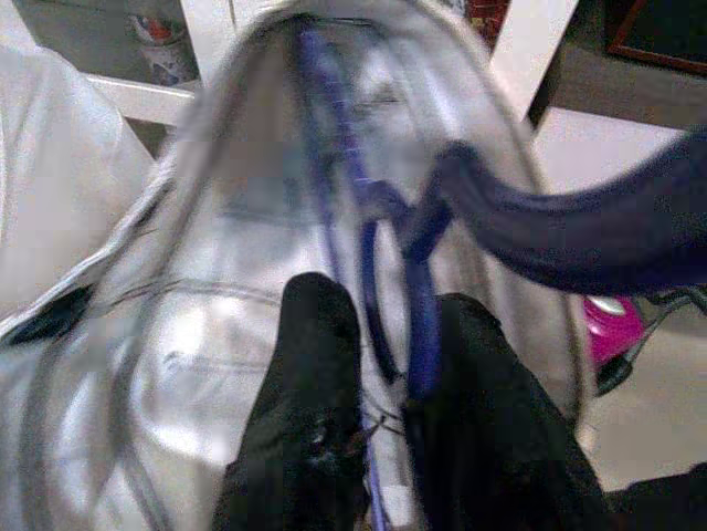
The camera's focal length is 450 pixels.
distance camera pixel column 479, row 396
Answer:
~6.4 cm.
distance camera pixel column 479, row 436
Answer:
~6.2 cm.
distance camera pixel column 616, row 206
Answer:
~4.5 cm.
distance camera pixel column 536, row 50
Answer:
~44.2 cm.
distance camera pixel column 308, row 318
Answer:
~7.4 cm.
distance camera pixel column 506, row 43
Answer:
~44.2 cm.
